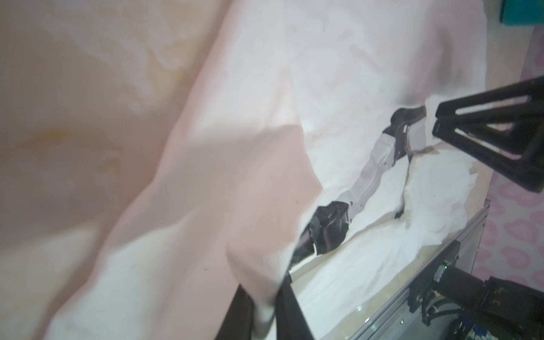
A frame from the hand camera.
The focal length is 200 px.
From where the picture was taken, pixel 100,317 is about 11.3 centimeters away.
When pixel 309,36 and pixel 382,65 are compared by distance to the camera, the closer is pixel 309,36.
The range from the camera to pixel 348,55 is 16.6 centimeters.
The estimated depth of pixel 118,234 from the camera is 10.8 centimeters.
Along the camera's viewing axis, pixel 262,321 is 7.5 centimeters out.
